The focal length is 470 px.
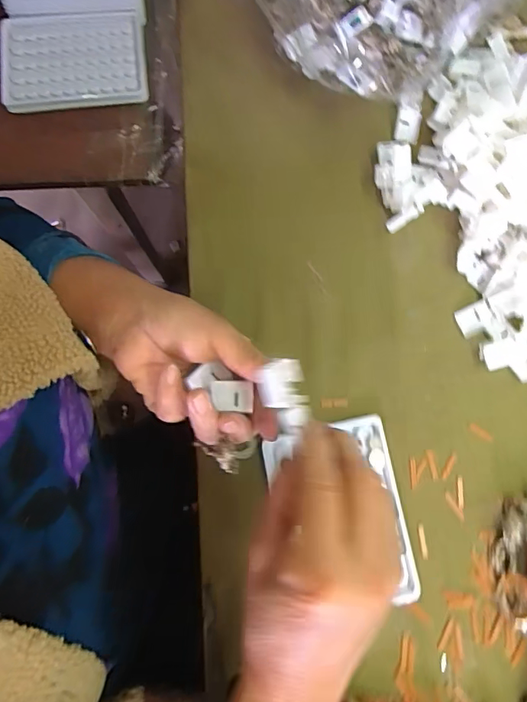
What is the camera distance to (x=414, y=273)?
1.263 feet

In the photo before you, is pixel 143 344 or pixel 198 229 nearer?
pixel 143 344

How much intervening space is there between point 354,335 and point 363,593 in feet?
0.690

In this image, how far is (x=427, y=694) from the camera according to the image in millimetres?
365

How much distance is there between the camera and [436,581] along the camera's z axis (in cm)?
37.3

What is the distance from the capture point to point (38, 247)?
0.343 meters

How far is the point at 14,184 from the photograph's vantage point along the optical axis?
0.431 m

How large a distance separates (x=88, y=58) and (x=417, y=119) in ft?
1.037

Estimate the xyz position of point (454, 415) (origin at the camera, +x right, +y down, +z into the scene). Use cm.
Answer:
(15.3, 4.8, 38.1)

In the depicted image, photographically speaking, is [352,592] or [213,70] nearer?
[352,592]

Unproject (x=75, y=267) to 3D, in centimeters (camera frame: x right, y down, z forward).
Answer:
(-13.6, -6.2, 33.7)

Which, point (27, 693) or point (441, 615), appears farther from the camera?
point (441, 615)

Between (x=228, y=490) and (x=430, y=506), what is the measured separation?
15.4cm

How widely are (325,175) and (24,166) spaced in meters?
0.284

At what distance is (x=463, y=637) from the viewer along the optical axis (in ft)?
1.213

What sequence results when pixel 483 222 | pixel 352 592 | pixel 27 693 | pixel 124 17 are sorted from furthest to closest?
pixel 124 17 → pixel 483 222 → pixel 27 693 → pixel 352 592

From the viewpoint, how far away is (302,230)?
39.9 cm

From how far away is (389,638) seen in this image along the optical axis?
366mm

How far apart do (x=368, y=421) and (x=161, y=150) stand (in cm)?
31.5

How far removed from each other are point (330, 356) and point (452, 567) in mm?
180

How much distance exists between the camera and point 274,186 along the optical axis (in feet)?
1.323

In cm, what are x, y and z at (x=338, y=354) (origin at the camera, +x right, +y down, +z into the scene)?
(6.3, 0.0, 38.8)

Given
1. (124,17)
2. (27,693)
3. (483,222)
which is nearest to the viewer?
(27,693)
